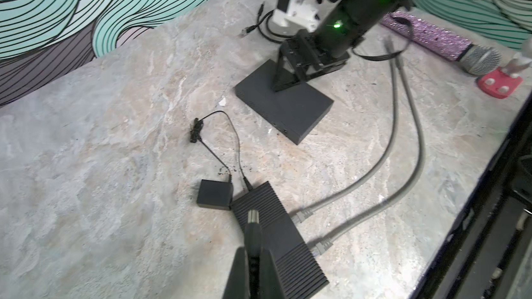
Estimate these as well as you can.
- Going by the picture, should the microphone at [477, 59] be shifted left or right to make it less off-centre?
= left
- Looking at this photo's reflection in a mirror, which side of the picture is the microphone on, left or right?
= left
